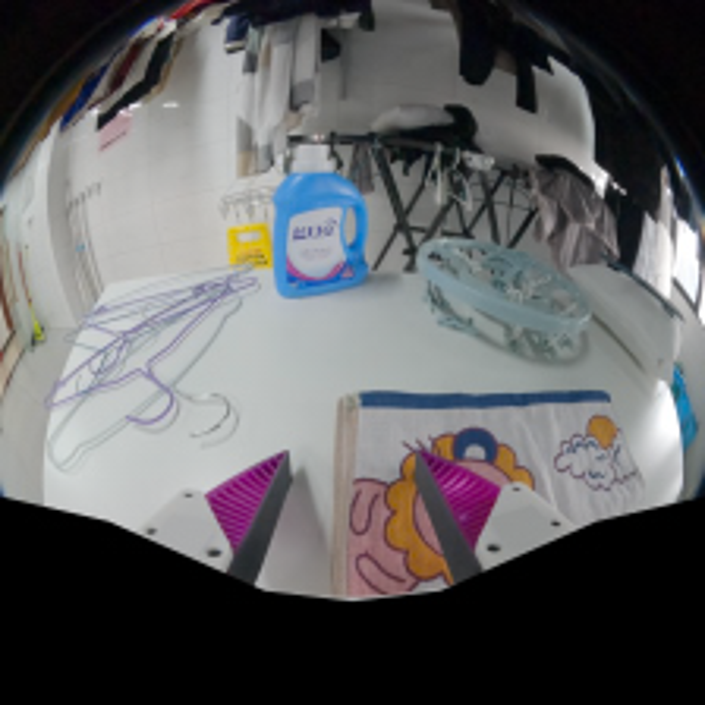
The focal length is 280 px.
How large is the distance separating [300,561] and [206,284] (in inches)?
18.37

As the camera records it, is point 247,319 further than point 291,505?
Yes

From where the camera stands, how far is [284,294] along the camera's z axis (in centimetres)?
40.7

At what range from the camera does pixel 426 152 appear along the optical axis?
0.87 metres

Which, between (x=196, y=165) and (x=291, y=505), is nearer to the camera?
(x=291, y=505)

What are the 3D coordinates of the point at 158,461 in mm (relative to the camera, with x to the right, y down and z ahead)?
(-173, 98, 184)

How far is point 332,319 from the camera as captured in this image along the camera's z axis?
368 mm

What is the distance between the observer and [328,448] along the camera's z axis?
21.6cm

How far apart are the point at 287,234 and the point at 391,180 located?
0.72 meters

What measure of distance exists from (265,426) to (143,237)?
6.375 feet

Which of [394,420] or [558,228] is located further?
[558,228]

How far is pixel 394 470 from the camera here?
19.7 cm

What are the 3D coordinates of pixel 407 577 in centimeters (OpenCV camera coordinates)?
(3.5, 14.3, 12.6)

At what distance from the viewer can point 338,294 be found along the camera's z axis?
16.78 inches

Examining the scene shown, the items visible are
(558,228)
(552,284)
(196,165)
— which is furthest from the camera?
(196,165)

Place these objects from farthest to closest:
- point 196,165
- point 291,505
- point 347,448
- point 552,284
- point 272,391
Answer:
1. point 196,165
2. point 552,284
3. point 272,391
4. point 347,448
5. point 291,505

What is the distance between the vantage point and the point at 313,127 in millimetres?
1014

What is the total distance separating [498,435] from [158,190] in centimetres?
196.0

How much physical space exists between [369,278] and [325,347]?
0.21 m

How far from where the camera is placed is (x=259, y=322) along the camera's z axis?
357 millimetres

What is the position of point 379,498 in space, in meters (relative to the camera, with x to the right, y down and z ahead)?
(0.019, 0.105, 0.176)

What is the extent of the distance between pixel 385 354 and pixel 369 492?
6.64 inches

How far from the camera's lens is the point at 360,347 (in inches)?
12.72
